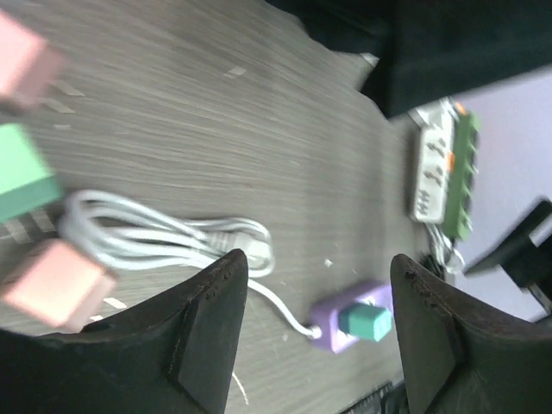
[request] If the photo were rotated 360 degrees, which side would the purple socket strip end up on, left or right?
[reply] Right.
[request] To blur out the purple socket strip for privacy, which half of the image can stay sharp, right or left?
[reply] Left.
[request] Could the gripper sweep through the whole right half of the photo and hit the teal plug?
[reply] Yes.
